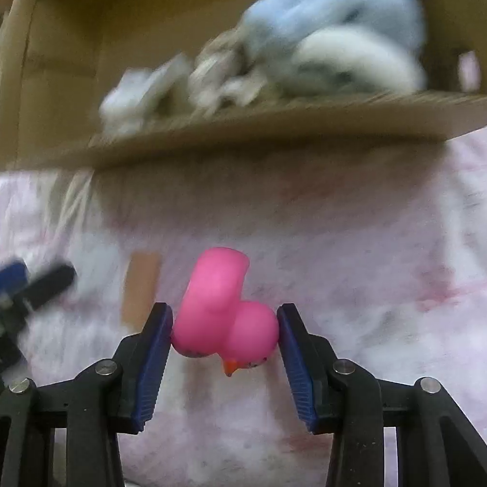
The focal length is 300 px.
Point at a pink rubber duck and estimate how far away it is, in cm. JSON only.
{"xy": [213, 321], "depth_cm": 10.3}
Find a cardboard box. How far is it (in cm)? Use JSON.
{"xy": [101, 7], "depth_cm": 21.6}
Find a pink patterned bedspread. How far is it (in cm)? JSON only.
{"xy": [463, 262], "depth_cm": 11.0}
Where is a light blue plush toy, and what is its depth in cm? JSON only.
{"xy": [374, 3], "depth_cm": 6.9}
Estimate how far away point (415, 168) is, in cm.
12.8
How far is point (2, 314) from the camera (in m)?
0.10
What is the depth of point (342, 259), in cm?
13.8
